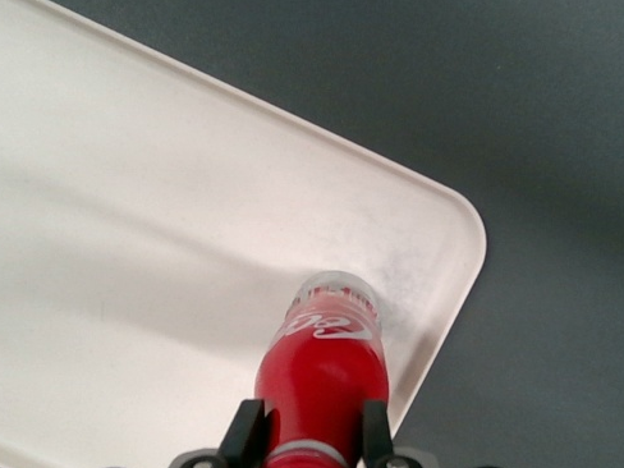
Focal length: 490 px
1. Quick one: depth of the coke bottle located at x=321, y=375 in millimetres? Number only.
155
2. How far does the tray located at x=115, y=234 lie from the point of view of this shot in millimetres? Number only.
292
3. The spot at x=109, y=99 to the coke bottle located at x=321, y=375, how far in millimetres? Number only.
210
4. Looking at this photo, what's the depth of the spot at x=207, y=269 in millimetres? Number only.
292
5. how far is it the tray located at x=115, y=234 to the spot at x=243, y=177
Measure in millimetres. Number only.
82
